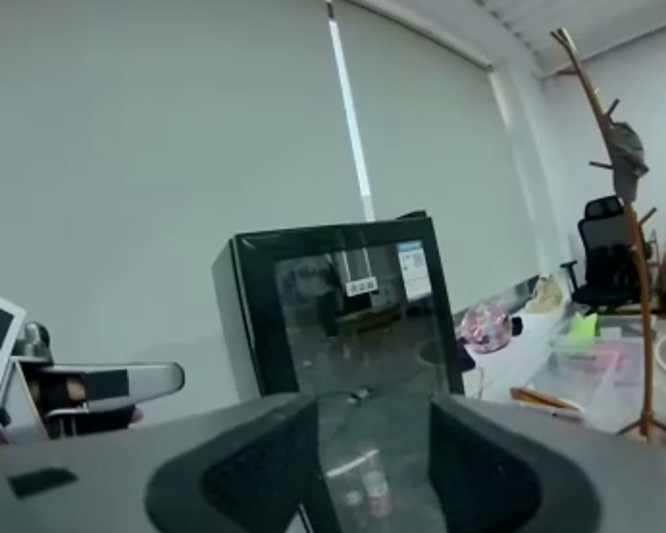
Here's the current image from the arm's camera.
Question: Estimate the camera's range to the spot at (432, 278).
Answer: 0.54 metres

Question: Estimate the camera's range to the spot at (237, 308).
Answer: 0.41 metres

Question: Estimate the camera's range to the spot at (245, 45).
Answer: 1.03 metres

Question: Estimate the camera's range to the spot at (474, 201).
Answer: 1.69 metres

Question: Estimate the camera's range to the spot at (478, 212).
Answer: 1.70 metres

